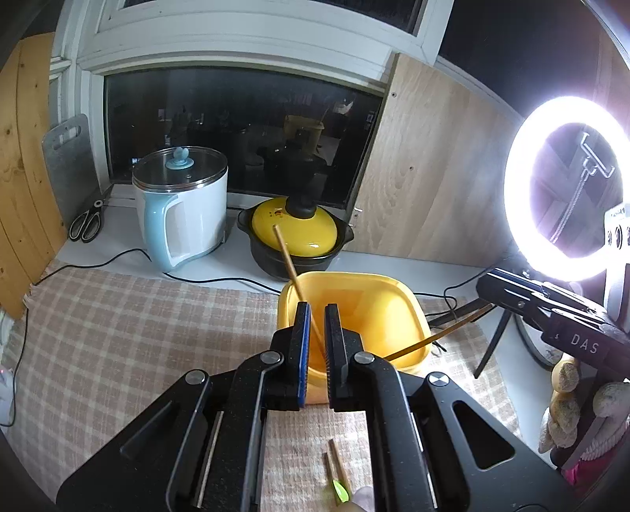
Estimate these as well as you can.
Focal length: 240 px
[request] Depth ordering question: the surface at (437, 250) in front of the surface at (336, 133) relative to the camera? Return a boolean.
[reply] false
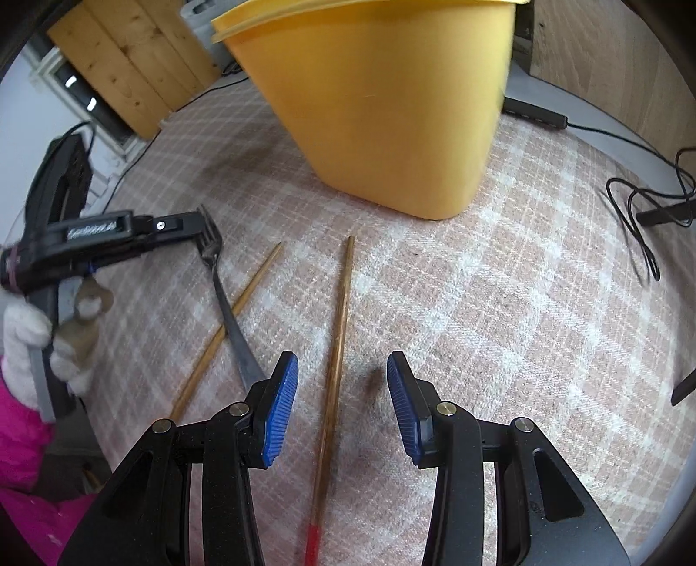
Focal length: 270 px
[request] Depth ordering question: the surface at (174, 156) in front of the surface at (307, 77) relative to the camera? Return a boolean.
[reply] false
